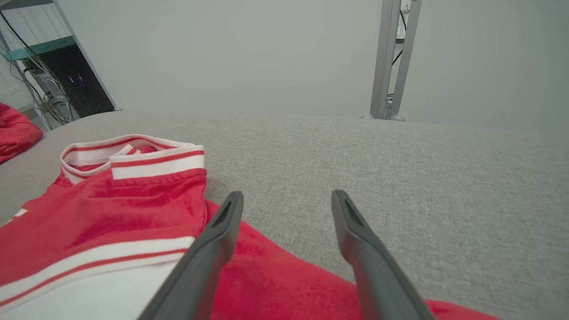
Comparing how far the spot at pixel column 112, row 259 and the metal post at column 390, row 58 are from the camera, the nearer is the spot at pixel column 112, row 259.
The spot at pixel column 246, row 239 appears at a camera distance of 5 inches.
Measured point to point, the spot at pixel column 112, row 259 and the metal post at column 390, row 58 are 22 inches apart.
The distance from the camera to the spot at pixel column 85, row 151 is 8 inches.
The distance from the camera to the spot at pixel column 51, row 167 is 10 inches.
